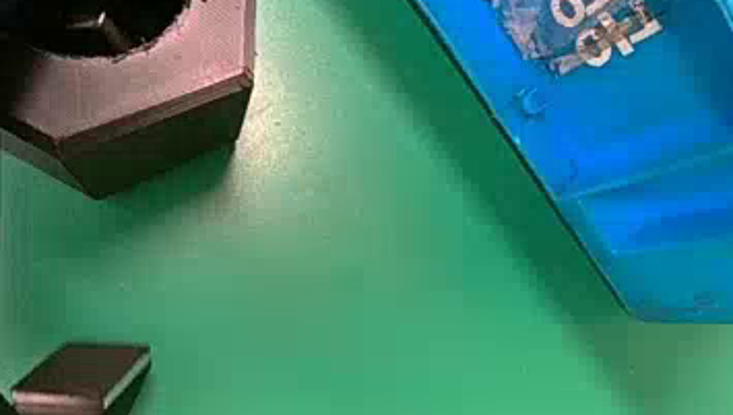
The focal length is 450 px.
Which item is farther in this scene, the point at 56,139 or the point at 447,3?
the point at 447,3

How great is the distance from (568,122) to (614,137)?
2.0 cm

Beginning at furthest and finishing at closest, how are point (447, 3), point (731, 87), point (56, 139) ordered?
point (447, 3)
point (731, 87)
point (56, 139)

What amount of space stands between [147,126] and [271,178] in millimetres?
63

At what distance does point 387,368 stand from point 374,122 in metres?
0.100

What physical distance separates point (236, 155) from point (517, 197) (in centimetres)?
12.9

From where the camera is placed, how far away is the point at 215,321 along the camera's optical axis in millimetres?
150

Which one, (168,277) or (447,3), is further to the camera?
(447,3)

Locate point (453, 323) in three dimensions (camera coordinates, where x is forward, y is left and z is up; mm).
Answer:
(184, -36, -48)

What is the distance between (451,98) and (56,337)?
17.7cm

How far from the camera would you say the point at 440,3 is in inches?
7.80

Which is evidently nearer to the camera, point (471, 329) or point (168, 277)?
point (168, 277)

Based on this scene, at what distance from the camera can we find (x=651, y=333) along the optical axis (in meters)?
0.226

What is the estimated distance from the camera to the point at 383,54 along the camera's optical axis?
20.0cm

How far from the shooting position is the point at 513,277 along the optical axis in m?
0.200

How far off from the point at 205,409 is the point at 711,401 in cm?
25.5

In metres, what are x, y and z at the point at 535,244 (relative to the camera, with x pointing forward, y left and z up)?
(0.210, -0.080, -0.018)

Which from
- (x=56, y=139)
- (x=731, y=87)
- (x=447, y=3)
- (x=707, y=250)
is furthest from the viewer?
(x=447, y=3)

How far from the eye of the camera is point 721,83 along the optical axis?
14.2cm

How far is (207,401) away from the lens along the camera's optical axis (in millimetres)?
144

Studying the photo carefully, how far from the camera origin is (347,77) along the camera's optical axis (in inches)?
7.50

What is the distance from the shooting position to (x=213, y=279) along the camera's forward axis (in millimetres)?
153

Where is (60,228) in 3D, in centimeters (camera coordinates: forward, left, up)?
(13.9, 9.5, -0.6)
